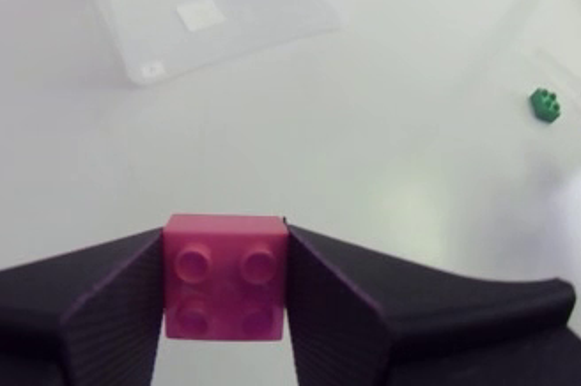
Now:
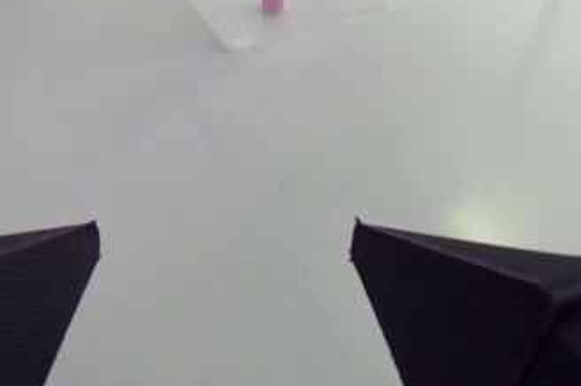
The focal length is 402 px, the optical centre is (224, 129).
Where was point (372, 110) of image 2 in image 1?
[305, 187]
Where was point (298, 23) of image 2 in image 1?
[227, 51]
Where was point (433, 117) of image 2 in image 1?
[377, 199]
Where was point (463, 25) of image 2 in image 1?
[429, 61]
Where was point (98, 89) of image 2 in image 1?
out of view
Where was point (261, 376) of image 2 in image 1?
out of view
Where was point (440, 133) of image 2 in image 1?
[382, 222]
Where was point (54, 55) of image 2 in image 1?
out of view
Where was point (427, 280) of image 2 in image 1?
on the gripper
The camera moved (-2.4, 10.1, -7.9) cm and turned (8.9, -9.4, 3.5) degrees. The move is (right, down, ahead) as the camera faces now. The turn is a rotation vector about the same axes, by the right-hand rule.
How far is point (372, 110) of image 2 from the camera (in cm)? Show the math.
Match in image 1: (305, 187)
Lens distortion: too large to triangulate
Depth by eye ≈ 35.4 cm
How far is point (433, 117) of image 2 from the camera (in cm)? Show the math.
Match in image 1: (377, 199)
Lens distortion: too large to triangulate
Depth by eye ≈ 34.2 cm
